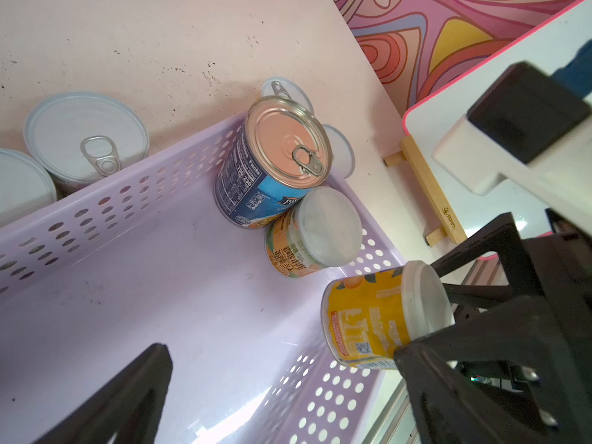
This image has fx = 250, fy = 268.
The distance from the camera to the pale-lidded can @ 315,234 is 22.9 cm.
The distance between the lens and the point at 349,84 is 50.5 cm.
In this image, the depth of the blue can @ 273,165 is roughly 19.8 cm.
